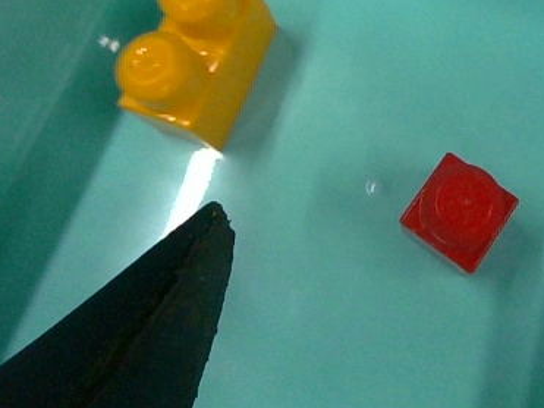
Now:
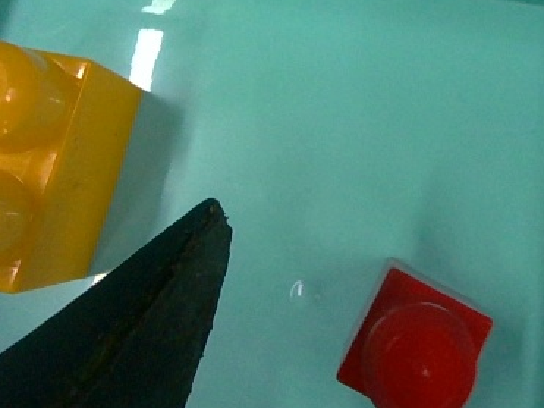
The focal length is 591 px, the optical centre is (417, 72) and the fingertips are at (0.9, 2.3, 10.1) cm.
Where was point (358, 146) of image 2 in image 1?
[429, 86]
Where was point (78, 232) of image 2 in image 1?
[224, 112]
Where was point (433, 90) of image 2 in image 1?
[491, 53]
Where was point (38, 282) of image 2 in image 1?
[200, 135]
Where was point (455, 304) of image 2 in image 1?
[491, 178]
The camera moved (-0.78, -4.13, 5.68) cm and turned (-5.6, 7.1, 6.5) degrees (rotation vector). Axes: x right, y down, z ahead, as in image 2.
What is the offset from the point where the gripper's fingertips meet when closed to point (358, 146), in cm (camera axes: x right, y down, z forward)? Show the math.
Match in image 1: (429, 86)
Lens distortion: small
Corrected for the turn = (429, 86) rotated by (5.6, -7.1, -6.5) degrees = (354, 31)
Parallax in y = 31 - 146 = -115 px
Pixels from centre = 31 - 72 = -41 px
Depth = (focal length * move down - pixels from centre * move ahead) / parallax = (591 * (-4.13) - (-41) * 5.68) / (-115) = (-2440.83 - (-232.88)) / (-115) = -2207.95 / (-115) = 19.2 cm
Right of the camera = (x - centre x) * depth / focal length = (358 - 417) * 19.2 / 591 = -1.9 cm
Down from the camera = (y - centre y) * depth / focal length = (146 - 72) * 19.2 / 591 = 2.4 cm
From the fingertips = (right, down, depth) - fingertips = (-1.9, 2.4, 19.2) - (0.9, 2.3, 10.1) = (-2.8, 0.1, 9.1) cm
Would the fingertips close on that exact spot? no
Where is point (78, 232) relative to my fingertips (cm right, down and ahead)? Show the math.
Match in image 1: (224, 112)
Lens distortion: small
Corrected for the turn = (224, 112) rotated by (5.6, -7.1, -6.5) degrees = (143, 82)
Parallax in y = 82 - 232 = -150 px
Pixels from centre = 82 - 72 = 10 px
Depth = (focal length * move down - pixels from centre * move ahead) / parallax = (591 * (-4.13) - 10 * 5.68) / (-150) = (-2440.83 - 56.8) / (-150) = -2497.63 / (-150) = 16.7 cm
Right of the camera = (x - centre x) * depth / focal length = (78 - 417) * 16.7 / 591 = -9.6 cm
Down from the camera = (y - centre y) * depth / focal length = (232 - 72) * 16.7 / 591 = 4.5 cm
From the fingertips = (right, down, depth) - fingertips = (-9.6, 4.5, 16.7) - (0.9, 2.3, 10.1) = (-10.5, 2.2, 6.6) cm
Would the fingertips close on that exact spot? no
